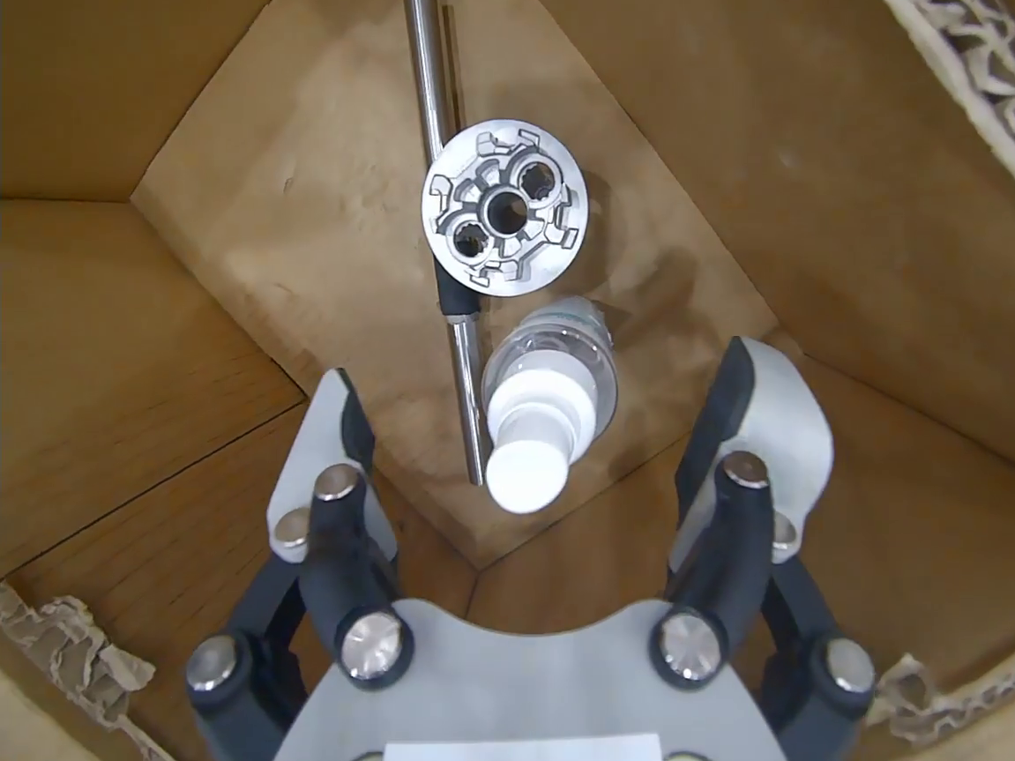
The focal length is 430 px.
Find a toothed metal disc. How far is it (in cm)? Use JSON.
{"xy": [503, 191], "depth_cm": 15.3}
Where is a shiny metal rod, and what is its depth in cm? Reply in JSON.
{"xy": [460, 305], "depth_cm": 20.3}
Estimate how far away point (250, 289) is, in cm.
22.8
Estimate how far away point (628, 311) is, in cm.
21.2
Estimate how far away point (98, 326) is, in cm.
17.2
